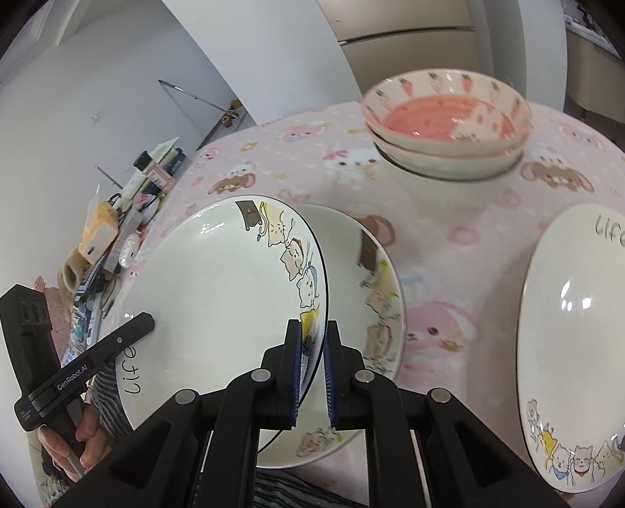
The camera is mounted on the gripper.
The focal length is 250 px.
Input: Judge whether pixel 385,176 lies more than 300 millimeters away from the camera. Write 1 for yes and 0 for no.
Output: 0
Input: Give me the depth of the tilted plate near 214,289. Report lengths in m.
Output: Roughly 0.188 meters.
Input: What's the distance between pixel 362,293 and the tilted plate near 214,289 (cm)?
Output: roughly 11.5 centimeters
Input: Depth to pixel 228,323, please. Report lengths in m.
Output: Somewhere near 0.174 meters.
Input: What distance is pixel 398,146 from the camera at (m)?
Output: Looks like 0.128 meters.
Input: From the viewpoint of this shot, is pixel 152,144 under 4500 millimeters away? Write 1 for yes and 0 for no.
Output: 1
